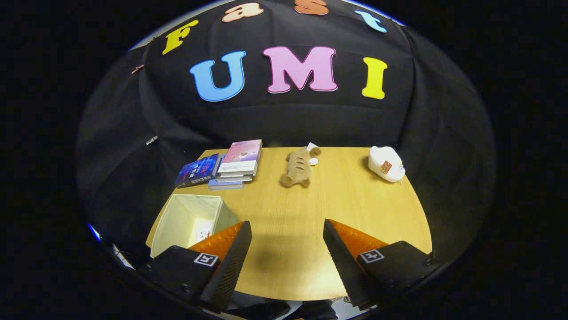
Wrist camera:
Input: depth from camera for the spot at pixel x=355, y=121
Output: 0.735 metres
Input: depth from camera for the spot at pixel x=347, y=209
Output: 0.459 metres
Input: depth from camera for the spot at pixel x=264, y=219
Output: 0.473 metres
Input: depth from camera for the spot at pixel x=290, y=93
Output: 0.661 metres
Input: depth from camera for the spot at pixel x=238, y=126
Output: 0.836 metres
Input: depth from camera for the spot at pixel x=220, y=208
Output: 0.332 metres
